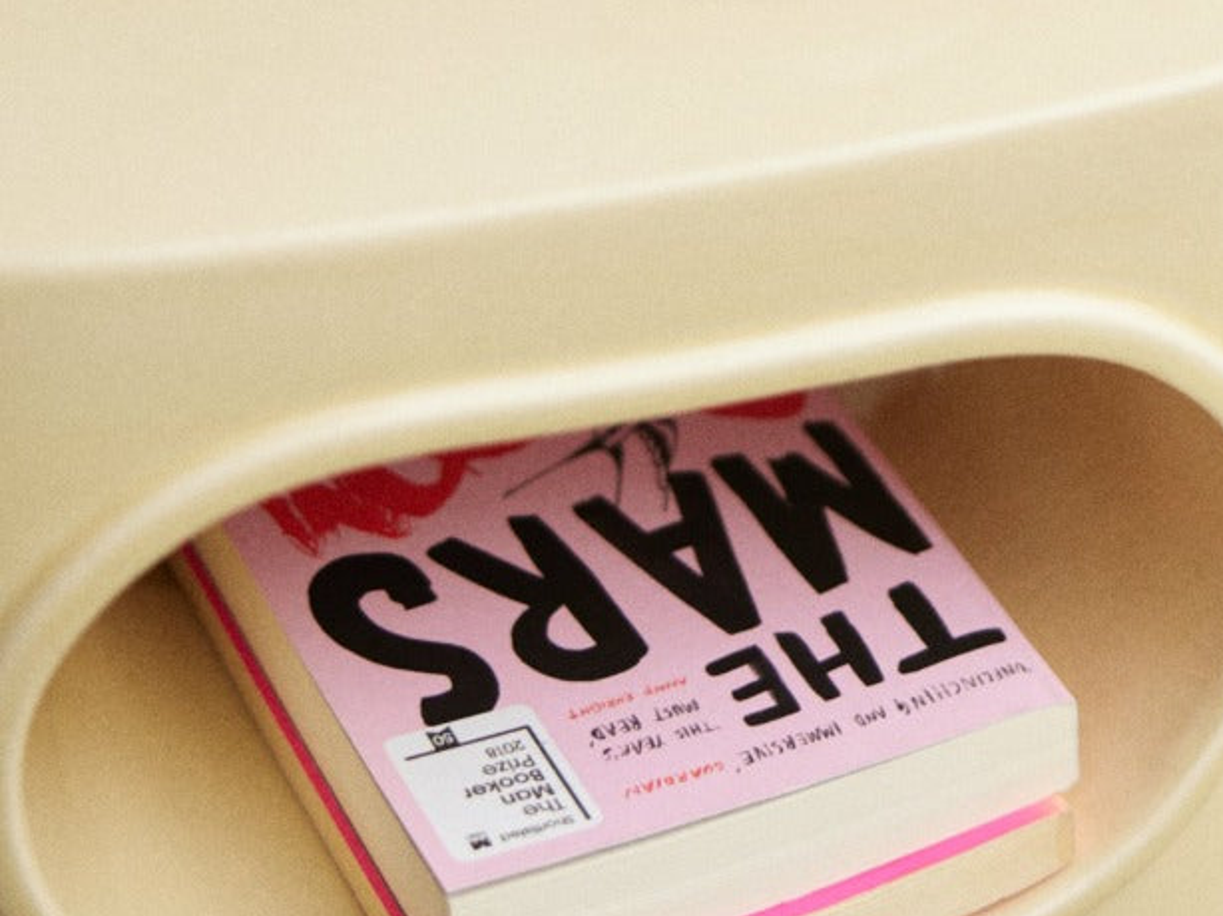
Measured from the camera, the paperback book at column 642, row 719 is 715 mm away.
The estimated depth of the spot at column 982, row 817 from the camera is 728 mm.
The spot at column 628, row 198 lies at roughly 640 mm from the camera.
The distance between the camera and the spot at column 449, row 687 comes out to 720 mm.
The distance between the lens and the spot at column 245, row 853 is 746 mm.
